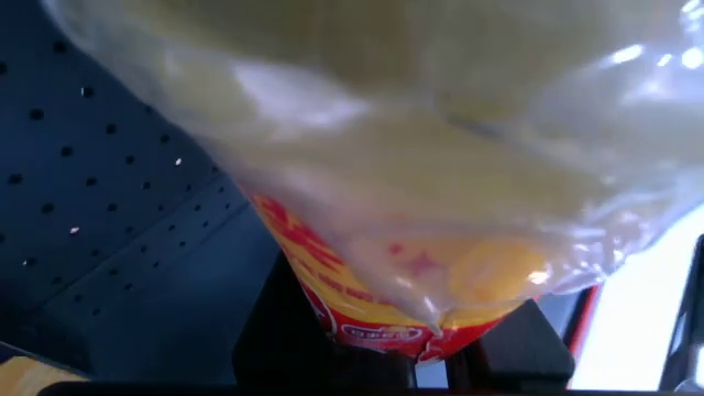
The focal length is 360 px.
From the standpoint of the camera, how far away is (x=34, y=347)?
217 millimetres

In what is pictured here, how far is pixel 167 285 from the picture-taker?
301mm

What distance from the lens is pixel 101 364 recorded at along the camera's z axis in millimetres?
265

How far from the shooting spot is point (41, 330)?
0.23 m

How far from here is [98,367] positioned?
0.26 meters
